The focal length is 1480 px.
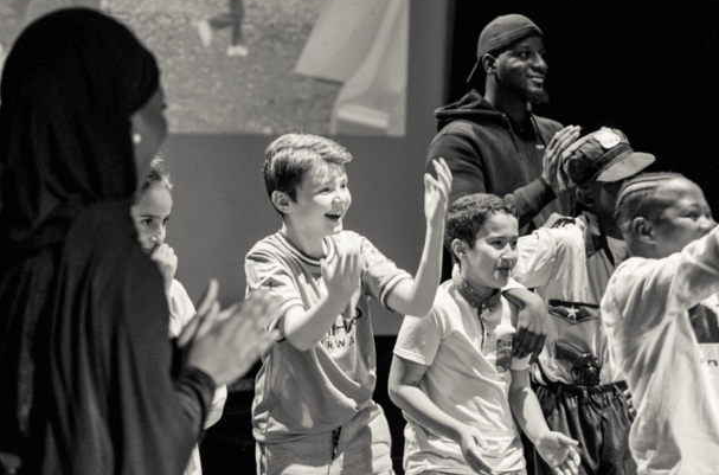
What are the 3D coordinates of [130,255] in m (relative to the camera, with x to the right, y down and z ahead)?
(-0.28, 0.02, 1.81)

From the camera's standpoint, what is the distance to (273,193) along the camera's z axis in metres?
3.56

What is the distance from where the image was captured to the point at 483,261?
3636 millimetres

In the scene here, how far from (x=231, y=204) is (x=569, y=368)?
2.80 metres

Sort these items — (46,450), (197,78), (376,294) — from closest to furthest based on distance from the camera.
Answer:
(46,450) → (376,294) → (197,78)

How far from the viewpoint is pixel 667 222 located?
301 cm

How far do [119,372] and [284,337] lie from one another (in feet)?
4.76

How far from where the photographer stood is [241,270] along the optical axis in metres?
6.48

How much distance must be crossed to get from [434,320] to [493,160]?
2.97ft

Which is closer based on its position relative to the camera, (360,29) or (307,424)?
(307,424)

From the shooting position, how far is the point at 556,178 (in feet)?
12.4

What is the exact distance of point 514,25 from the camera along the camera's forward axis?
174 inches

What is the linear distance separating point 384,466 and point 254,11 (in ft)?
10.8

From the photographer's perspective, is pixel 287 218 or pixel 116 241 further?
pixel 287 218

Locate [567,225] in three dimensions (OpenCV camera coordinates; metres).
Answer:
(0.56, -0.03, 3.93)

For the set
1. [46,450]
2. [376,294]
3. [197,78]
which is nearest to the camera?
[46,450]

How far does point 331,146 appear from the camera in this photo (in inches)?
141

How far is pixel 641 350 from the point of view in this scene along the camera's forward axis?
118 inches

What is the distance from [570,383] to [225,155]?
2.86 metres

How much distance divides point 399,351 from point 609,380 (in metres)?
0.64

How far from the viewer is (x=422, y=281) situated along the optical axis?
3.30m

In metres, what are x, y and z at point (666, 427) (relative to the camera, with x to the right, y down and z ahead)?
(0.61, 0.38, 2.93)
